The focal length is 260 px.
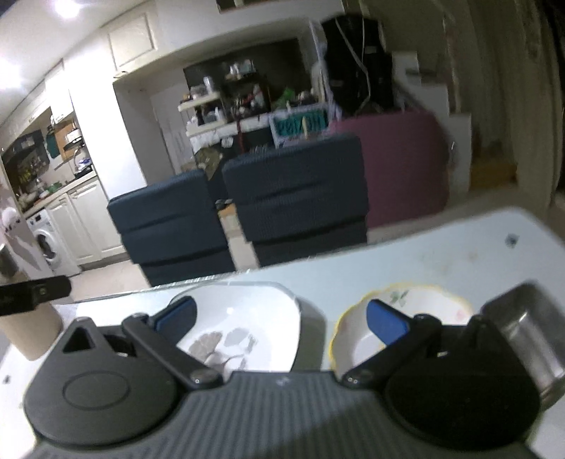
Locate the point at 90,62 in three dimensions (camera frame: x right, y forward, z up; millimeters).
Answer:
(-1447, 1218, 1346)

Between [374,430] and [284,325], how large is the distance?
0.28 m

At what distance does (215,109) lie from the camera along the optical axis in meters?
1.71

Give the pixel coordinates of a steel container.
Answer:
(525, 317)

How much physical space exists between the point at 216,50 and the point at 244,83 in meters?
0.40

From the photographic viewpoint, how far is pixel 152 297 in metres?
0.44

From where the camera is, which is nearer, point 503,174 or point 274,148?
point 274,148

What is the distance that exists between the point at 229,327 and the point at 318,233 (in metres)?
0.52

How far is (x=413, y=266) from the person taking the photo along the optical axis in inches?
13.95

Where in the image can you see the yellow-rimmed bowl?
(420, 300)

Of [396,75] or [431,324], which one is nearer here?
[431,324]

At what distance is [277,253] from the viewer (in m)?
0.83

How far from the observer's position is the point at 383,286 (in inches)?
13.35

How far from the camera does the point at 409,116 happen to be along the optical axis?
55.75 inches

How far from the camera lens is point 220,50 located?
5.399 feet

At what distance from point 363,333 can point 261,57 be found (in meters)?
2.15

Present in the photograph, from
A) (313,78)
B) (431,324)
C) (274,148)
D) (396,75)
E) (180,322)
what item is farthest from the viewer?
(313,78)

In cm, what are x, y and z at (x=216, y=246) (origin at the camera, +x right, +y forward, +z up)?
(-20.9, 82.0, -1.9)

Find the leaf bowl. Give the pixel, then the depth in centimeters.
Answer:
[239,325], 34.3 centimeters

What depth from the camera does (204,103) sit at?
5.556 ft
